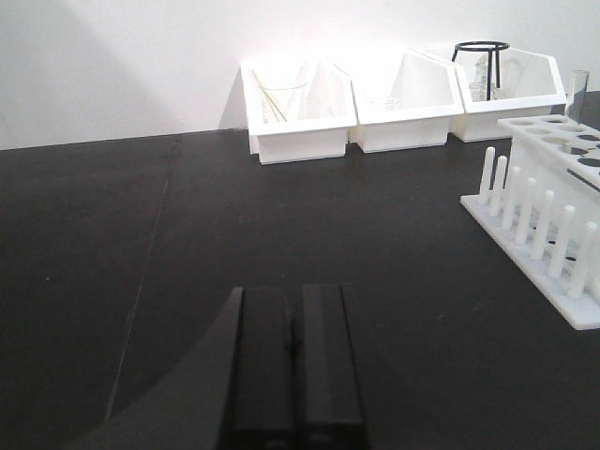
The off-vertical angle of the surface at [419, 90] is 7°.
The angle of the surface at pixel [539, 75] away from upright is 8°.
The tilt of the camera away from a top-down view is 61°.
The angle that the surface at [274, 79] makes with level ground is 81°.
